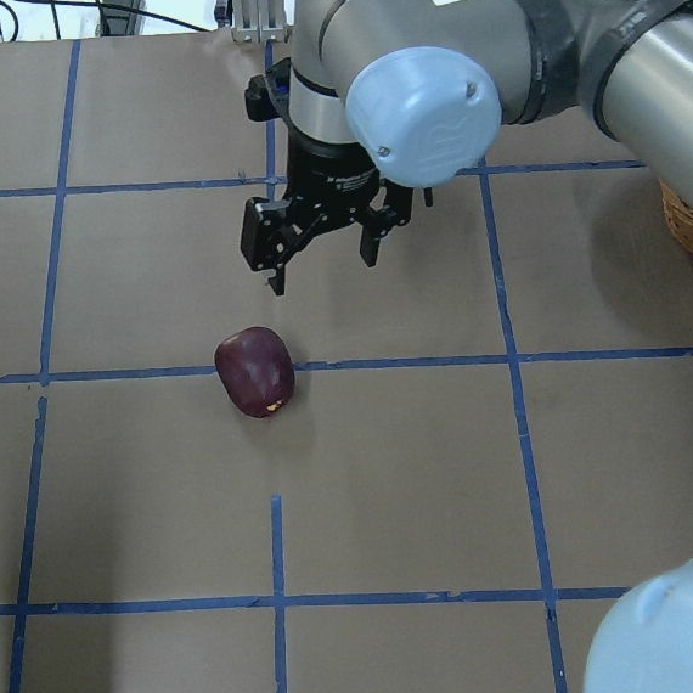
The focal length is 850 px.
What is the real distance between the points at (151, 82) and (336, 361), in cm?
44.3
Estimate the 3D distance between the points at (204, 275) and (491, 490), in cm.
38.0
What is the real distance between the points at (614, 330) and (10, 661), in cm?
67.8
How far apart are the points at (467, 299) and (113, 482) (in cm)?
41.5
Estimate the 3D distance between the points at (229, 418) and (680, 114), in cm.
53.5
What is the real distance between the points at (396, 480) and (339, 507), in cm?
6.2
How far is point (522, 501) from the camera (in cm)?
81.1
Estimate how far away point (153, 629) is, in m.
0.78
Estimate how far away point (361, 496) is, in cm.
82.6
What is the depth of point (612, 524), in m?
0.80
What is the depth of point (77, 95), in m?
1.05
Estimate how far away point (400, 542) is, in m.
0.80
